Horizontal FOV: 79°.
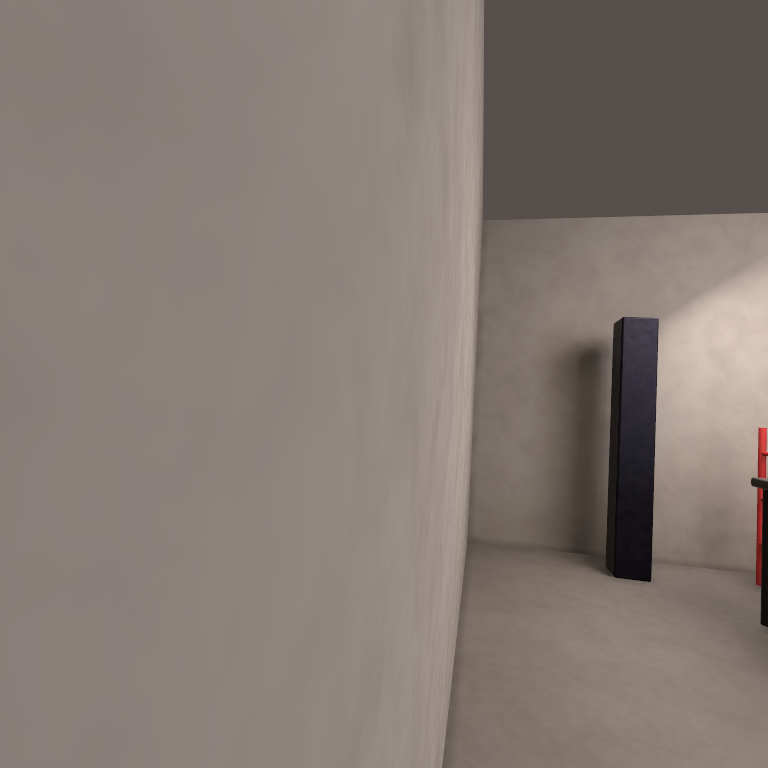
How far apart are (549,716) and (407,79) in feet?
6.436

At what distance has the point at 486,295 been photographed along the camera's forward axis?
3850 millimetres

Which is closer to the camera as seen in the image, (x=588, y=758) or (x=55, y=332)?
(x=55, y=332)

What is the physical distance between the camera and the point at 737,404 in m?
3.426

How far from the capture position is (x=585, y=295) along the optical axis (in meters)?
3.690

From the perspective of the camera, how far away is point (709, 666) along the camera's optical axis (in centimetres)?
201.6

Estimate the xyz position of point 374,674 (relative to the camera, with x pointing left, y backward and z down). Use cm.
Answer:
(0.7, -32.6, 20.4)

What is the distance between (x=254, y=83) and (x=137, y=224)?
0.218ft

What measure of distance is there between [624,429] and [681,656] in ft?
4.607

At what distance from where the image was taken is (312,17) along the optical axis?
164 millimetres

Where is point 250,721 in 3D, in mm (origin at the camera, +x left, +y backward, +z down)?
(41, -143, 104)

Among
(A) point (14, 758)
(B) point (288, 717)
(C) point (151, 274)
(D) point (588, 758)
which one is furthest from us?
(D) point (588, 758)

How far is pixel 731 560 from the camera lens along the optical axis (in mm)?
3373

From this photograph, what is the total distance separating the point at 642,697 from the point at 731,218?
3.422 m

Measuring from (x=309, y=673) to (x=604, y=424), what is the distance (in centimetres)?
383.5

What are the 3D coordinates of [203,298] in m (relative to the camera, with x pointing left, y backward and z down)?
(0.042, -0.109, -0.020)

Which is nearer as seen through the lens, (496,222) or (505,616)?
(505,616)

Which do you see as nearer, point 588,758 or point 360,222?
point 360,222

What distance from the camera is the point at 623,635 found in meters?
2.261

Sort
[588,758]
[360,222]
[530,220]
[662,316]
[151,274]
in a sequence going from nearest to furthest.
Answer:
1. [151,274]
2. [360,222]
3. [588,758]
4. [662,316]
5. [530,220]

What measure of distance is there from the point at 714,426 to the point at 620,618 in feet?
5.952

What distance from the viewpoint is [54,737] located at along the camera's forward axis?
2.95 inches

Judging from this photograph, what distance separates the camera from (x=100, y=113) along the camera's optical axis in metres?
0.078
